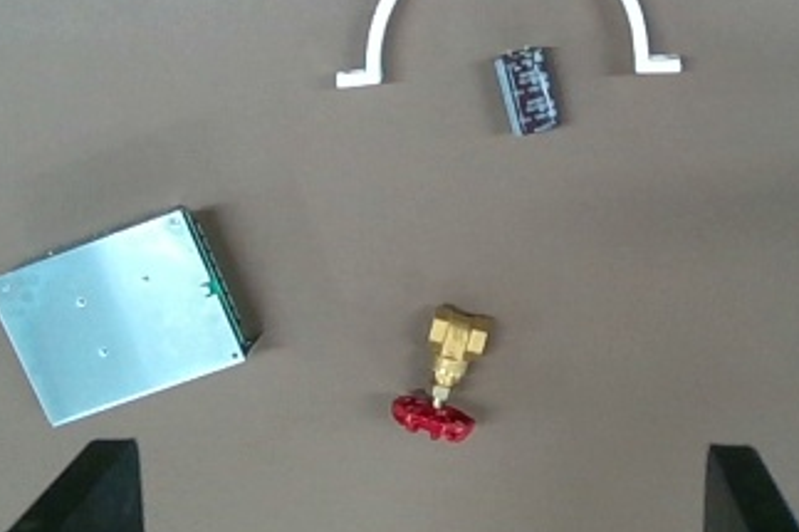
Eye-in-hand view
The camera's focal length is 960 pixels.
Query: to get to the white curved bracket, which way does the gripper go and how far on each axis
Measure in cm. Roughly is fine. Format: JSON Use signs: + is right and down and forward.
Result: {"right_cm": 10, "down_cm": -7, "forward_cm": 39}
